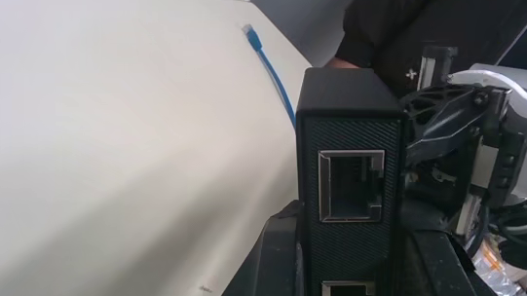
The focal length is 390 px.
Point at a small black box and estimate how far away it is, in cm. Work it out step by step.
Position in the image: (352, 121)
Opposite edges: (302, 211), (397, 211)
Size in pixels = 397 - 302 = 95 px
Real size ≈ 1.9 cm
Distance from the camera = focal length * real size / size in pixels = 390 * 1.9 / 95 = 7.8 cm
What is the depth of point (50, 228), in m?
0.153
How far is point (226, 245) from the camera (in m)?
0.222
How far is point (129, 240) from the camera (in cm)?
17.6
